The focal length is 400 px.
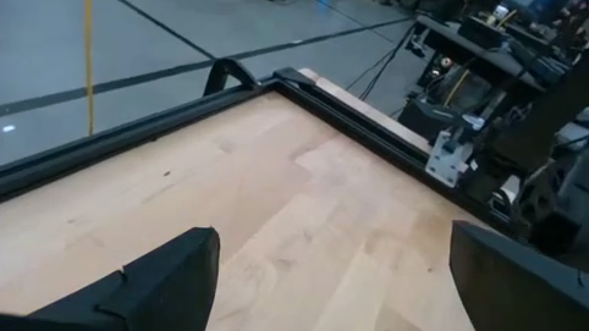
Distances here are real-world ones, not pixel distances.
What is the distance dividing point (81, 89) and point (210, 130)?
1704mm

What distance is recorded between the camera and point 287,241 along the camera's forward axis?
39.6 centimetres

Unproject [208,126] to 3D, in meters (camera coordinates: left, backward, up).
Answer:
(0.110, -0.505, 0.050)

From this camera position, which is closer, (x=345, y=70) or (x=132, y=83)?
(x=132, y=83)

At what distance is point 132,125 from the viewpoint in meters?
0.41

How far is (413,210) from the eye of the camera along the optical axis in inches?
21.13

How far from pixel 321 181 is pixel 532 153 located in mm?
292

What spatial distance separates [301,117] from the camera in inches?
24.74

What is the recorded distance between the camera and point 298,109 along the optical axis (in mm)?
648

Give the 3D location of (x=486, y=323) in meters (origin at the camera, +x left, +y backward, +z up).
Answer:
(-0.043, -0.088, -0.035)

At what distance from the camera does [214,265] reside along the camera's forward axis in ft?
0.33

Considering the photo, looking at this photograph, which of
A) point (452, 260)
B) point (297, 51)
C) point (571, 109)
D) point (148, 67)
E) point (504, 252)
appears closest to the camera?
point (504, 252)

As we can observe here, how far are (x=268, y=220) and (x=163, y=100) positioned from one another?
1.86m

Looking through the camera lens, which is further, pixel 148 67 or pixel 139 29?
pixel 139 29

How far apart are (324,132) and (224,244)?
305 millimetres

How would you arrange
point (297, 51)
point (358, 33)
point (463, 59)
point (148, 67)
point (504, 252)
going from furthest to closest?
point (358, 33) > point (297, 51) > point (148, 67) > point (463, 59) > point (504, 252)

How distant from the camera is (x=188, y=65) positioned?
2.53 meters

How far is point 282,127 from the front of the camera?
57.9 cm

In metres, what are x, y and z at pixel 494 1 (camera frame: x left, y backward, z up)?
(-0.520, -1.020, 0.427)

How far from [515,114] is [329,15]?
4.88 meters

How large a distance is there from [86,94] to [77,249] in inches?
71.83

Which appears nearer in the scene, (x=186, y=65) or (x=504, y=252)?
(x=504, y=252)

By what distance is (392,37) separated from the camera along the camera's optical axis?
5221 mm
